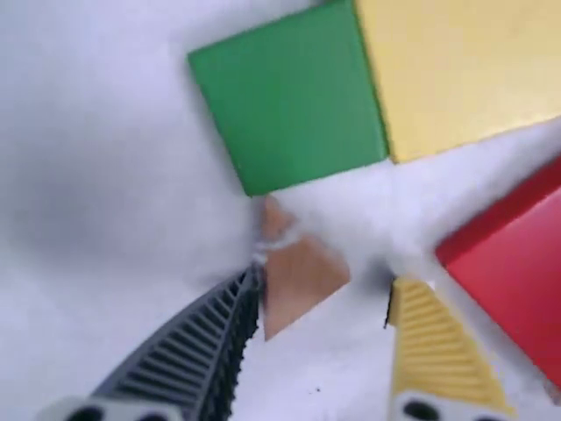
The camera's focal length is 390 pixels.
Measure how far the spot at pixel 230,183 and the little tan triangle at 298,284 are from each other. Report lengths in centimeters. 3.5 cm
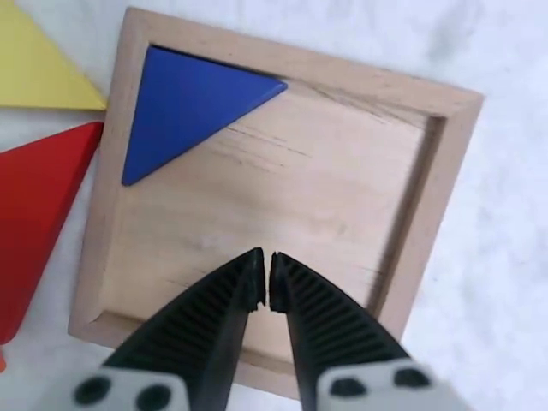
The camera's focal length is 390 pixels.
Measure how far the tray at 445,163 and the spot at pixel 374,82 are from each other. Report lengths in centimeters. 3.8 cm
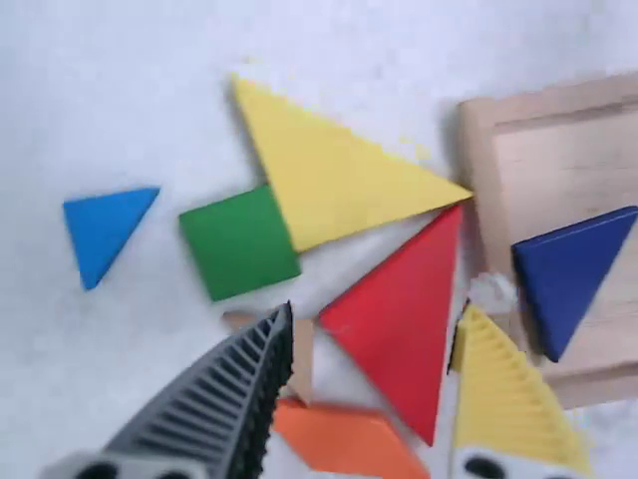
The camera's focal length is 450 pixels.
Measure how far the small light blue triangle at 101,230 and the red triangle at 399,310 are from each other. Report lengths in centimeters. 11.4 cm
